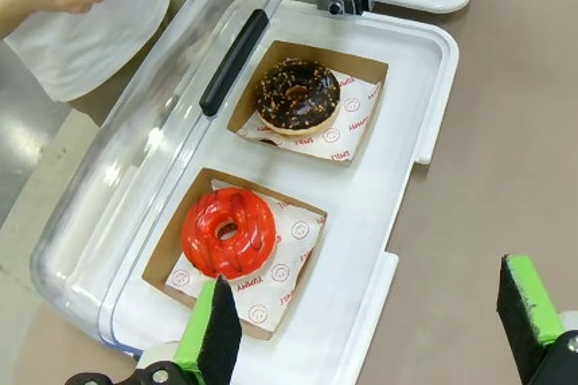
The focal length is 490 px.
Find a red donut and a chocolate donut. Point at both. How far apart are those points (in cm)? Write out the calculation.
Red donut: pixel (235, 256), depth ≈ 43.0 cm
Chocolate donut: pixel (299, 92), depth ≈ 52.6 cm
Gap across the image ≈ 16.6 cm
Depth gap = 52.6 − 43.0 = 9.6 cm
Total distance = √(gap across the image² + depth gap²) = √(16.6² + 9.6²) = 19.2 cm
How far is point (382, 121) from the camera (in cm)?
52.1
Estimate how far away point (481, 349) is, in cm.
39.8
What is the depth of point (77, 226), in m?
0.305
